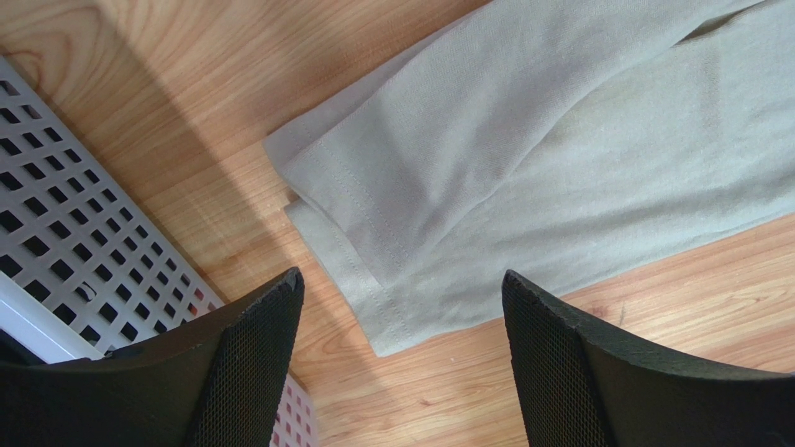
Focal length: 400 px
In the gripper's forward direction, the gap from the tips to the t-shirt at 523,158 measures 3.0 inches.
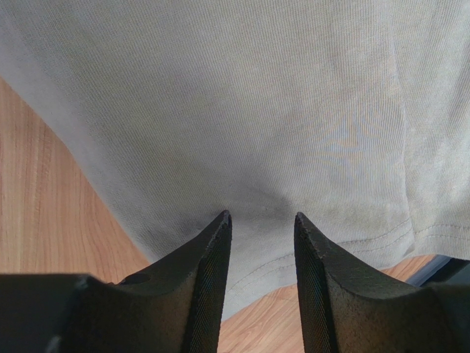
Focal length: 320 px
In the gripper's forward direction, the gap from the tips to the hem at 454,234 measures 0.6 inches.
